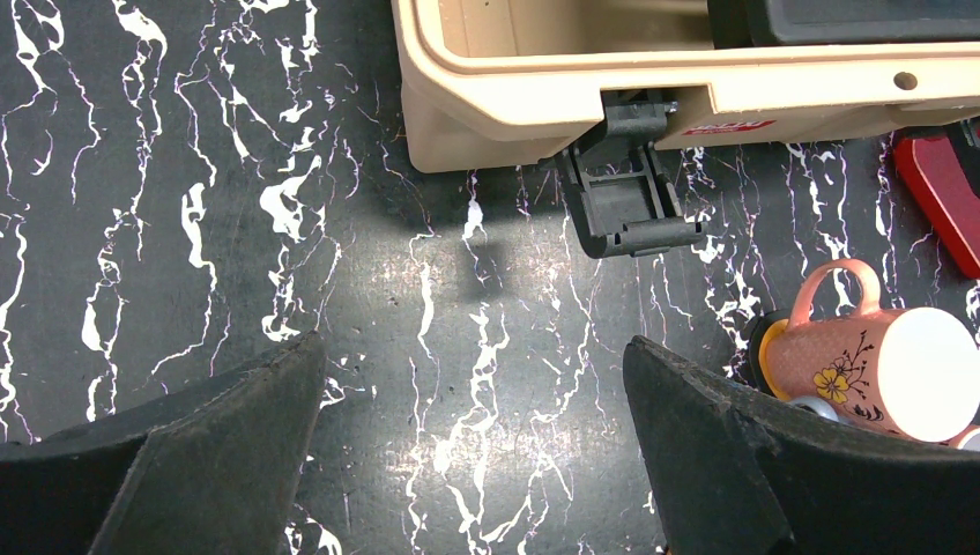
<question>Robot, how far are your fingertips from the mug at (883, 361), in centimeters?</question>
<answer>28.4 centimetres in a straight line.</answer>
